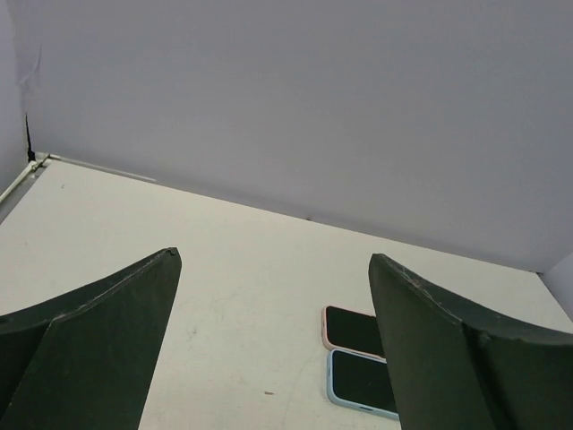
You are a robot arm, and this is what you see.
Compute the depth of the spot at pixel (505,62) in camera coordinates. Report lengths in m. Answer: roughly 0.551 m
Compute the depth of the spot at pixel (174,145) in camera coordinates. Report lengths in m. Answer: roughly 0.633 m
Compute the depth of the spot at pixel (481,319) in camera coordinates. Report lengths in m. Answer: roughly 0.079 m
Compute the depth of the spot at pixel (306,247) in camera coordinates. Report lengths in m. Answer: roughly 0.668 m
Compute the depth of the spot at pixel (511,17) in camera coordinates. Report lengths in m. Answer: roughly 0.509 m
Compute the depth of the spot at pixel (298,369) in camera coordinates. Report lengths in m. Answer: roughly 0.478 m
